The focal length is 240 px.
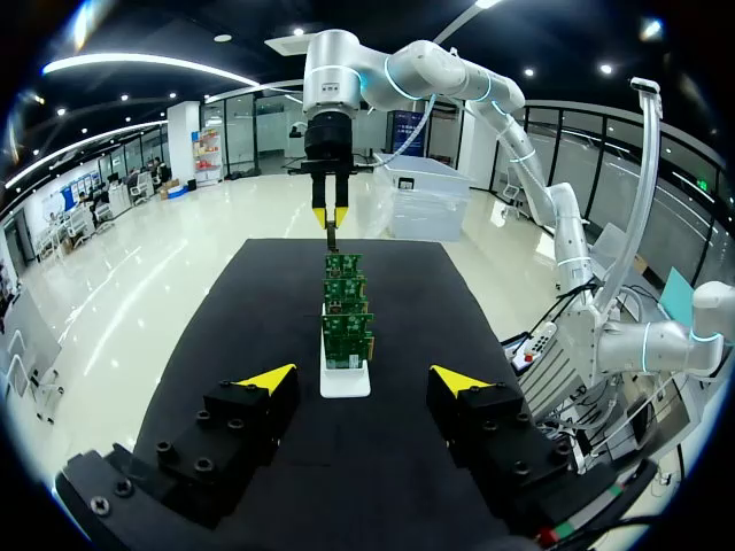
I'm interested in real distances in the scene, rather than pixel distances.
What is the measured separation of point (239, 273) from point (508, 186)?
5099 mm

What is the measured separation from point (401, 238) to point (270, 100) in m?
4.816

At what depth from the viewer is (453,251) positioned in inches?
95.55

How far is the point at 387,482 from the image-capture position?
0.238 meters

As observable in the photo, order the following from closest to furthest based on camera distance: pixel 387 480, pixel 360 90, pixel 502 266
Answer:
pixel 387 480 < pixel 360 90 < pixel 502 266

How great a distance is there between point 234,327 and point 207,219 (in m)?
3.399

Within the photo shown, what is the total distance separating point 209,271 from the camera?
1.910 meters

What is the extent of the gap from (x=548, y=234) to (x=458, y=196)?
2.498 metres

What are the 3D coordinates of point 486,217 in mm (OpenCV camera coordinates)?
(1943, -1034, 3621)

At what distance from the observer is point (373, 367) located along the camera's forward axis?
405mm

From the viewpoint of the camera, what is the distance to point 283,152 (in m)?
4.875

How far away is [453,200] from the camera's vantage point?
2382mm

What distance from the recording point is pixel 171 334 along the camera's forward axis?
4.131 ft

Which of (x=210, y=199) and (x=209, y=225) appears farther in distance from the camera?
(x=210, y=199)

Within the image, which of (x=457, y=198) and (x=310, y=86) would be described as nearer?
(x=310, y=86)

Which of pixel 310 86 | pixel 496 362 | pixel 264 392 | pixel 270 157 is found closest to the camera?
pixel 264 392

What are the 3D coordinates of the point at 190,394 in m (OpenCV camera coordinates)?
(-0.313, 0.200, 0.298)

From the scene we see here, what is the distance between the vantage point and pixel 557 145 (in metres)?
2.883

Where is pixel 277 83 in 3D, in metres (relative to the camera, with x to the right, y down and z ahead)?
(-2.062, -4.369, 3.758)

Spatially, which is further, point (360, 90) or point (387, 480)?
point (360, 90)

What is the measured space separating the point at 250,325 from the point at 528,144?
847mm

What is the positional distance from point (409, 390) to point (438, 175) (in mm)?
2345

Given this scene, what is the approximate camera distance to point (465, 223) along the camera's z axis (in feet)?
10.557
